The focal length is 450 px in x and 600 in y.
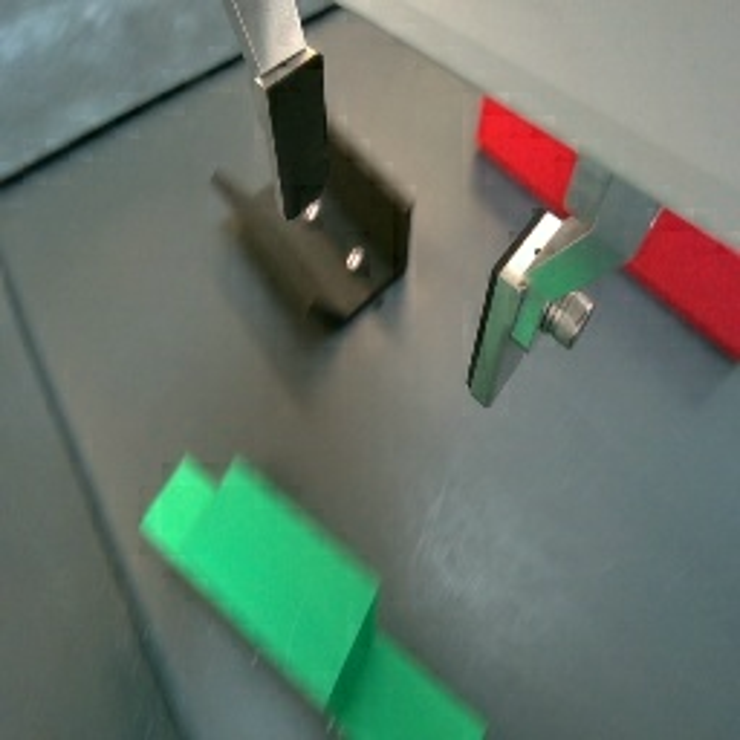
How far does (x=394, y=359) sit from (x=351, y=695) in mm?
161

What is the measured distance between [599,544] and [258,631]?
197 millimetres

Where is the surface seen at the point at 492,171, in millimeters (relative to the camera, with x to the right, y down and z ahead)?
(111, -125, 379)

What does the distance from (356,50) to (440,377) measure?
1.008 feet

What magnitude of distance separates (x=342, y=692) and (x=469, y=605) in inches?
3.92

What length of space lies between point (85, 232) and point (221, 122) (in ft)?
0.46

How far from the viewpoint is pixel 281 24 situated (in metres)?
0.14

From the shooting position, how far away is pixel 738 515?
0.25 meters

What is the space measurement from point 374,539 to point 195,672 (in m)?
0.10

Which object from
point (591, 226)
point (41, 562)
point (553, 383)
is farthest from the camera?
point (553, 383)

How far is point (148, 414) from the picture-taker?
284mm

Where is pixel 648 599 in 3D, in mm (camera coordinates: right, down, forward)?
(151, 91, 235)

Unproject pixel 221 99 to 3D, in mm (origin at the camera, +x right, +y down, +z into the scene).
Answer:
(-134, -193, 427)

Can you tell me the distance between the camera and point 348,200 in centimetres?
34.2

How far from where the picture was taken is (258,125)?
0.41 m

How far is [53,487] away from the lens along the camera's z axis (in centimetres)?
24.3

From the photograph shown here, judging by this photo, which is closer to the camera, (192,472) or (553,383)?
(192,472)

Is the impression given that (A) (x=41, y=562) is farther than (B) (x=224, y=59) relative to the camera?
No

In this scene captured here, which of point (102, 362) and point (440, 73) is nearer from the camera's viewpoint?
point (102, 362)

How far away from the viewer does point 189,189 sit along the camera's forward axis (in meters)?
0.37

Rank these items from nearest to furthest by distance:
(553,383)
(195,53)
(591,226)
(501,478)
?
(591,226), (501,478), (553,383), (195,53)

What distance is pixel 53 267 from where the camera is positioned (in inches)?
13.30

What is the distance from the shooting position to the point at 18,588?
0.20 meters
